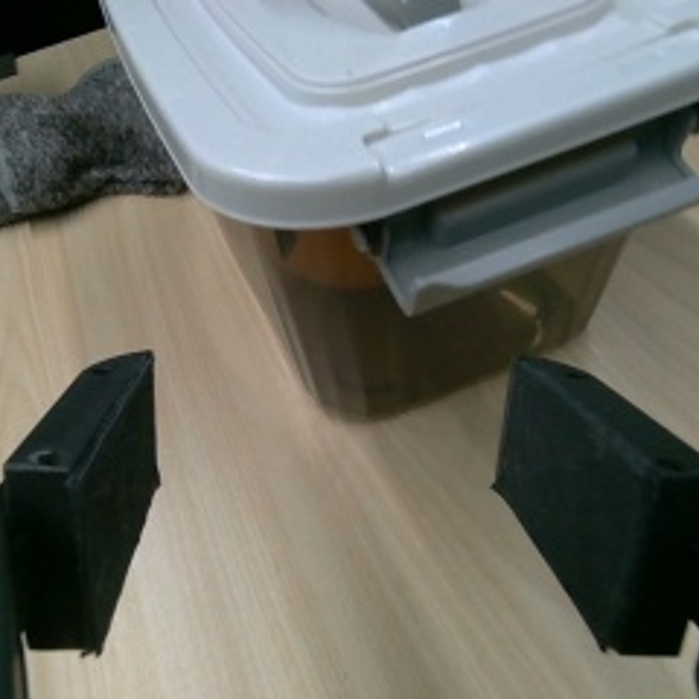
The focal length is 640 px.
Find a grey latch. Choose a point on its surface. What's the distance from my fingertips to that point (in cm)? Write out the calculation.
Where the fingertips would meet: pixel (317, 386), depth ≈ 11.2 cm
Grey latch: pixel (549, 219), depth ≈ 16.1 cm
Ahead = object depth - fingertip depth = 16.1 - 11.2 = 4.9 cm
Right of the fingertips ≈ 6.3 cm
Down from the fingertips ≈ -4.0 cm
Distance = √(ahead² + right² + down²) = √(4.9² + 6.3² + (-4.0)²) = 8.9 cm
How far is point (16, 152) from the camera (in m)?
0.37
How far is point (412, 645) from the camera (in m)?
0.20
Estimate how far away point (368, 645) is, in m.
0.20
